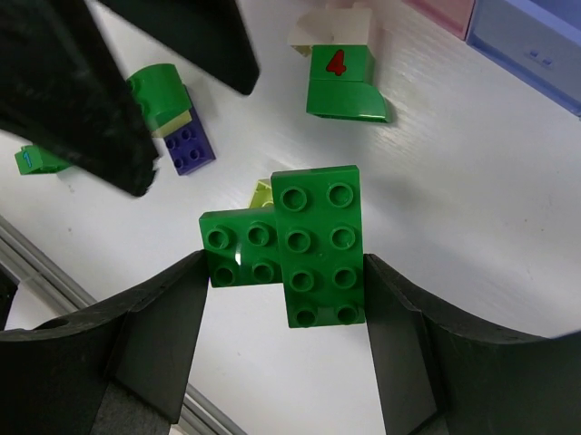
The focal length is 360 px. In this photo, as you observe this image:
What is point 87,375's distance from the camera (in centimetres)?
6.4

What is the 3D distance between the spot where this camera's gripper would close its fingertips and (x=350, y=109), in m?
0.101

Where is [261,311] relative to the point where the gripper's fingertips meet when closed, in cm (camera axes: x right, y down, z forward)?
(-2.3, 5.7, 13.0)

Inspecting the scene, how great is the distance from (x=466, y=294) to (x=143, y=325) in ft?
0.659

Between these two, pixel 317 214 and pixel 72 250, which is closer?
pixel 317 214

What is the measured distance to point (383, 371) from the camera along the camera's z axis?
108 mm

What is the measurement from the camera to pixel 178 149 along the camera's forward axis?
0.272 m

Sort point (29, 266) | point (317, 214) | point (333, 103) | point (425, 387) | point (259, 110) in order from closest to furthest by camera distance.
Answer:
point (425, 387), point (317, 214), point (333, 103), point (259, 110), point (29, 266)

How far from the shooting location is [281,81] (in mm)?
244

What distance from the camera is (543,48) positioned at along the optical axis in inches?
5.90

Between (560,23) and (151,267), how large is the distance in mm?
313

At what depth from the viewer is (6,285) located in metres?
0.379

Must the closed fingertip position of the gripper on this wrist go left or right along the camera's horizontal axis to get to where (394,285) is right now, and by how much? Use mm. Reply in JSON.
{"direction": "right", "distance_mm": 34}

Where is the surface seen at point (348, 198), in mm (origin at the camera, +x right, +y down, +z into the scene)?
(18, -6, 127)

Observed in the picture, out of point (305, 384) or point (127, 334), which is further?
point (305, 384)

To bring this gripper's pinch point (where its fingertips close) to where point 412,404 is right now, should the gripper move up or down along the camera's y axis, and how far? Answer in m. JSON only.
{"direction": "down", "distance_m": 0.025}

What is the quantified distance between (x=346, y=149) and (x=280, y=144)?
0.048 metres

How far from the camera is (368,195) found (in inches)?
9.30

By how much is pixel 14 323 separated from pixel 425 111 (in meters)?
0.461

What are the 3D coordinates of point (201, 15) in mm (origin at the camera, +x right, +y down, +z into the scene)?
(-38, -77, 137)

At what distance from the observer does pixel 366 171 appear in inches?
9.23

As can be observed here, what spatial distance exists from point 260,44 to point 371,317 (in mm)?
203

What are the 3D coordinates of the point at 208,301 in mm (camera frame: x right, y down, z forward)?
(-75, 72, 296)

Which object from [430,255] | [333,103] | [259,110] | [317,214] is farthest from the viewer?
[259,110]

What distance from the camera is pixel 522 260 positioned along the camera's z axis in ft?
0.690

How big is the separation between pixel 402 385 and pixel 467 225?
155 millimetres

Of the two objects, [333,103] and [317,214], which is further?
[333,103]
